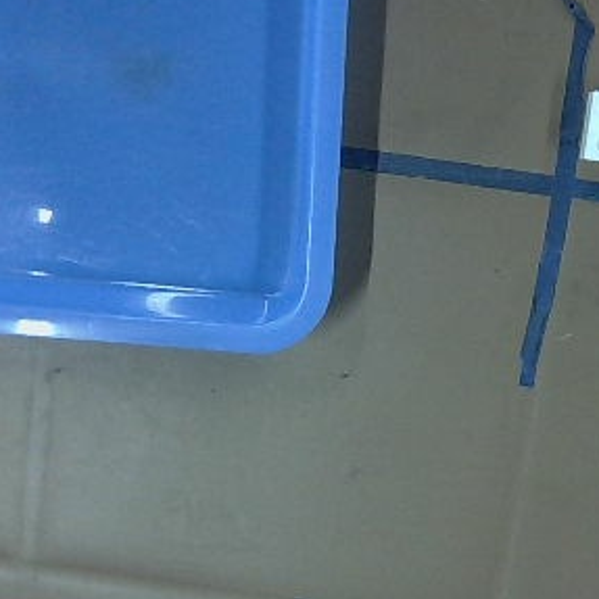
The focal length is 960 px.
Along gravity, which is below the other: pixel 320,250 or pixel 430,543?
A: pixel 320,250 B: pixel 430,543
B
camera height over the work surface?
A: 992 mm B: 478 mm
B
